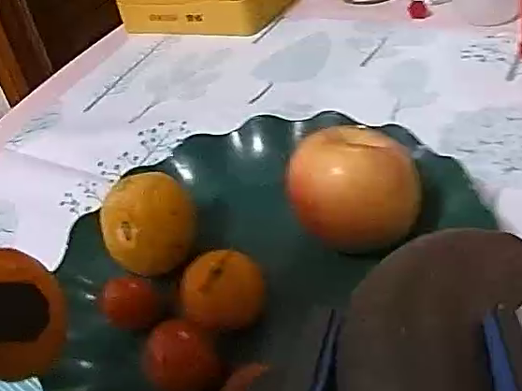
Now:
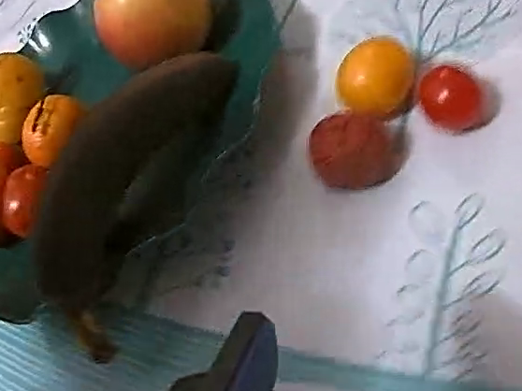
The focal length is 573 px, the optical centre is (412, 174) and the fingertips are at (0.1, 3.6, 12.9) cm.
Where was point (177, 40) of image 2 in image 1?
[385, 233]
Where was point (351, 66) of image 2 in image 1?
out of view
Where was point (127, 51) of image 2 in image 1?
[330, 229]
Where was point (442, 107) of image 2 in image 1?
out of view
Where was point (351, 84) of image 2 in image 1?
out of view
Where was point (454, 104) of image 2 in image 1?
out of view
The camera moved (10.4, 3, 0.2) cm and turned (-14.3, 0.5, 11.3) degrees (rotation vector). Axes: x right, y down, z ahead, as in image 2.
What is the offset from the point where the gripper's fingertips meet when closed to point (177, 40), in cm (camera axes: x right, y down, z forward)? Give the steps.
In image 1: (385, 233)
Lens distortion: too large to triangulate
Depth ≈ 27.0 cm
Right of the camera ≈ -12.0 cm
Down from the camera ≈ -6.8 cm
Offset = (right, down, depth) - fingertips = (-12.0, -6.8, 27.0) - (0.1, 3.6, 12.9) = (-12.1, -10.4, 14.1) cm
Between the fingers? no
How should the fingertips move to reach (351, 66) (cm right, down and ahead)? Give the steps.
In image 1: out of view, so can't triangulate
Depth ≈ 23.6 cm
Right of the camera = (x - centre x) · depth / focal length = (351 - 412) · 23.6 / 573 = -2.5 cm
Down from the camera = (y - centre y) · depth / focal length = (66 - 174) · 23.6 / 573 = -4.4 cm
Offset = (right, down, depth) - fingertips = (-2.5, -4.4, 23.6) - (0.1, 3.6, 12.9) = (-2.6, -8.0, 10.7) cm
Between the fingers? no
